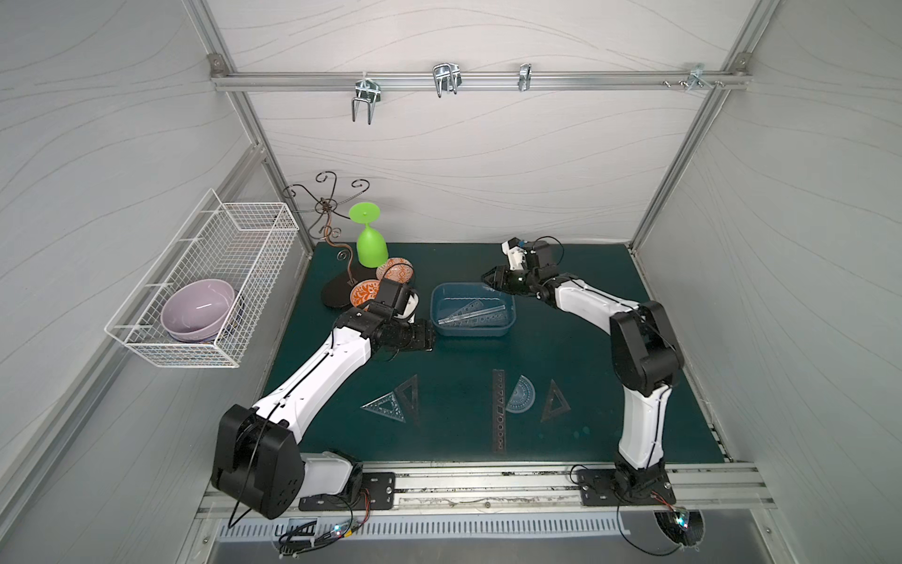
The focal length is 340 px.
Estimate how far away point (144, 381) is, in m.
0.623
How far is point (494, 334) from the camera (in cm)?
100.6
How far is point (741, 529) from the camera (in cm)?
71.6
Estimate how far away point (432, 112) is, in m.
0.914
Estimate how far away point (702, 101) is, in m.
0.883
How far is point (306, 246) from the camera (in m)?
1.225
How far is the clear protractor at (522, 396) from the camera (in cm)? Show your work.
Opposite edges: (515, 412), (530, 381)
True span ~ 8.9 cm
Span in pixels = sqrt((530 - 515)**2 + (412 - 381)**2) = 34 px
Distance from the camera = focal length * true span / span in pixels = 340 * 8.9 / 34 = 89.0 cm
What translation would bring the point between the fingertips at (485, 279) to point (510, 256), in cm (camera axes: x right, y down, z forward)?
6.4, -6.1, -6.1
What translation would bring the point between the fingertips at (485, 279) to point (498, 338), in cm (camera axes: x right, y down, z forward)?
4.2, 17.3, 3.1
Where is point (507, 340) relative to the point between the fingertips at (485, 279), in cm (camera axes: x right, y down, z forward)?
6.8, 17.7, 3.1
